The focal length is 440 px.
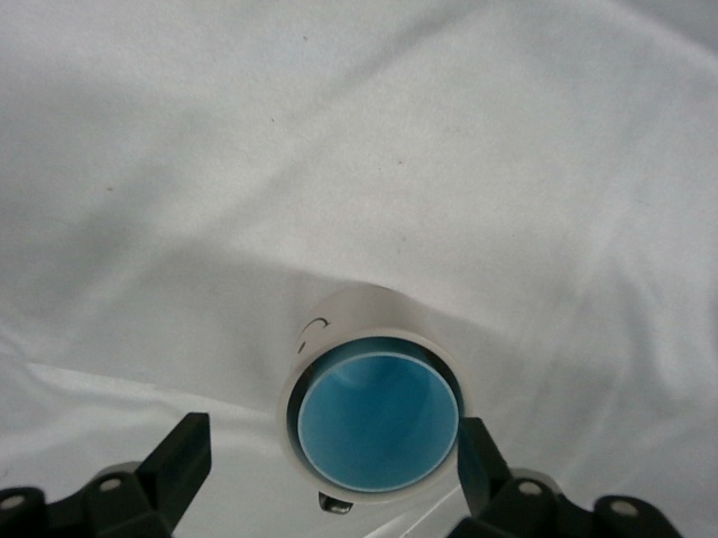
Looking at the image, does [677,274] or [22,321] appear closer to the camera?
[22,321]

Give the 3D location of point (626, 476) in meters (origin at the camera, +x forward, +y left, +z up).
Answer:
(0.328, -0.201, -0.155)

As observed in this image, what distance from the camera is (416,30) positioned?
0.792 feet

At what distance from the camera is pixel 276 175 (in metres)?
0.256

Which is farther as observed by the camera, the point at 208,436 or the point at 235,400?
the point at 235,400

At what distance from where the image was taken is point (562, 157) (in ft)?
0.869

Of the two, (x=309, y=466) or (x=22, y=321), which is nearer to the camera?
(x=309, y=466)

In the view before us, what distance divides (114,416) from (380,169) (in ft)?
0.777

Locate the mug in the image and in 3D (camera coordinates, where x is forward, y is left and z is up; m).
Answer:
[337,319], at (0.225, 0.013, -0.024)

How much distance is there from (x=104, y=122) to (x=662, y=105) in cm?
32.7

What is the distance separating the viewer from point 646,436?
0.321 meters

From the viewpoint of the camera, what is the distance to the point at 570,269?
0.930 ft

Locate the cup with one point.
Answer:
(376, 420)

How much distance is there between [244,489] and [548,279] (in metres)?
0.256

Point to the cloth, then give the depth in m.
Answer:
(359,135), 0.253 m

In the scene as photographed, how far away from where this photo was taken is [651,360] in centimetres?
30.5

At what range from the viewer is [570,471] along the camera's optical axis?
32.3 cm

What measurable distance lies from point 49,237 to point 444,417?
0.812ft

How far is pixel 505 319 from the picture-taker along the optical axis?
0.950ft

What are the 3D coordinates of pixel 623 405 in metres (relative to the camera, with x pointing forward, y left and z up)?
(0.312, -0.189, -0.095)
